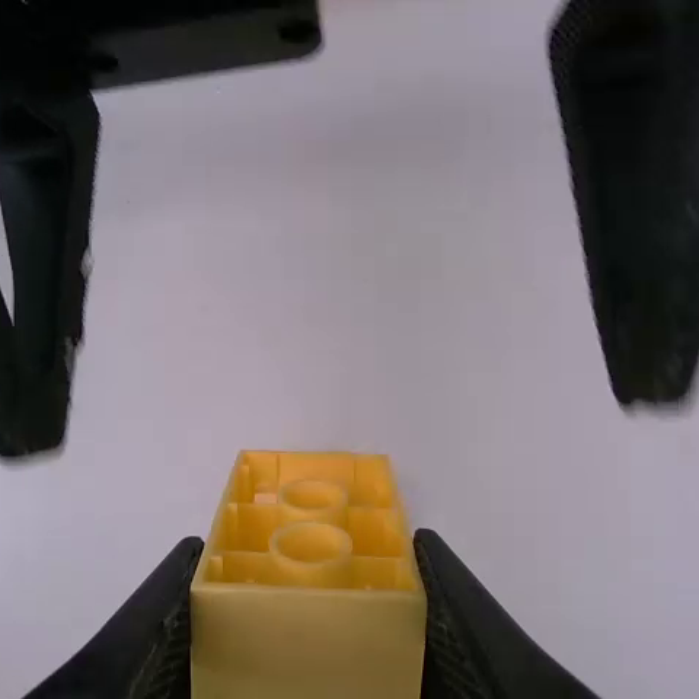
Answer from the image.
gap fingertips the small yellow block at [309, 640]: 2.1 centimeters
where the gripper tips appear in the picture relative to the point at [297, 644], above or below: above
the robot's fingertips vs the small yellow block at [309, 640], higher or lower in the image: higher
